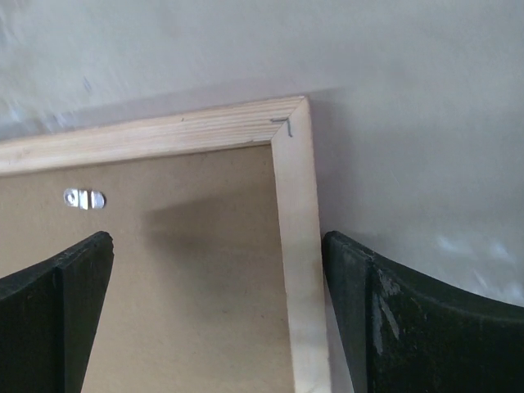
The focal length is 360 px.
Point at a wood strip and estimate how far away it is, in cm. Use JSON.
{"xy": [291, 141], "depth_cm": 14.1}
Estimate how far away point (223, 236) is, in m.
0.159
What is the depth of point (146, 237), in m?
0.170
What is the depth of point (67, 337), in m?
0.106
